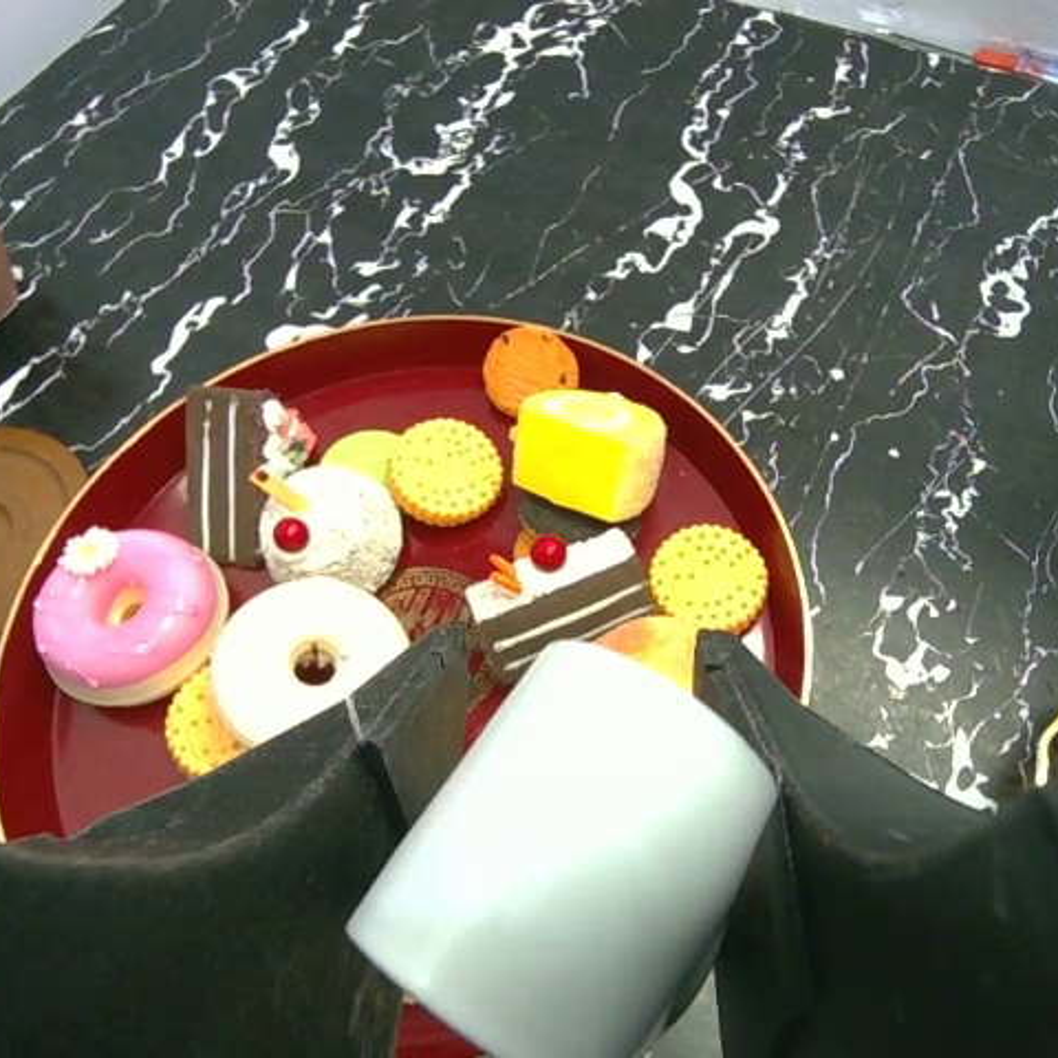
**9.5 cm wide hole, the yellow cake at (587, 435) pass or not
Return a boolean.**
True

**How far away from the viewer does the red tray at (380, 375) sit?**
Roughly 44.0 cm

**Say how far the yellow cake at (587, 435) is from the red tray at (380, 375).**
Roughly 13.0 cm

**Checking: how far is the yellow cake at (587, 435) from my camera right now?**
Roughly 36.4 cm

